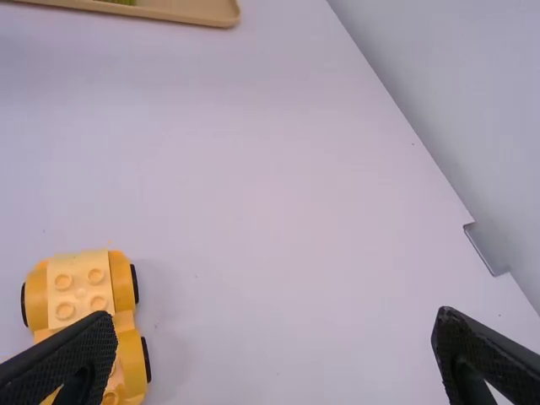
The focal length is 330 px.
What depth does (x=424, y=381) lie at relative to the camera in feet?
0.88

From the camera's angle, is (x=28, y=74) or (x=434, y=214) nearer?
(x=28, y=74)

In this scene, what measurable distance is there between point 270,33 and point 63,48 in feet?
0.86

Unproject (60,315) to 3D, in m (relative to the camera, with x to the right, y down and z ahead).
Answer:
(-0.112, 0.058, 0.173)

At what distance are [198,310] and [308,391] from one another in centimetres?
9.7

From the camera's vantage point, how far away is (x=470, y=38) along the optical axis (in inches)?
15.98

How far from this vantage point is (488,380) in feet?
0.23

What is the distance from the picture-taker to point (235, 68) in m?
0.39

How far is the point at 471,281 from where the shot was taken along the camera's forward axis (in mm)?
346

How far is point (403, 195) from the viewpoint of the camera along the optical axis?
380mm

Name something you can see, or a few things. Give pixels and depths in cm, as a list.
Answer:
- taxi (81, 291): 18.2 cm

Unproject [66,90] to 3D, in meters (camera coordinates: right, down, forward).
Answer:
(-0.185, -0.104, 0.295)

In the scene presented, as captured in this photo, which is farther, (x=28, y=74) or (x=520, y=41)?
(x=520, y=41)

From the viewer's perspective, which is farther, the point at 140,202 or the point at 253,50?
the point at 253,50

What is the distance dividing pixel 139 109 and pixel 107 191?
0.10m

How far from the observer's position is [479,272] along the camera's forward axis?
0.36 m

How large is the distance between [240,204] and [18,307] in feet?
0.56

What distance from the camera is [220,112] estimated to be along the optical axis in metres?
0.35
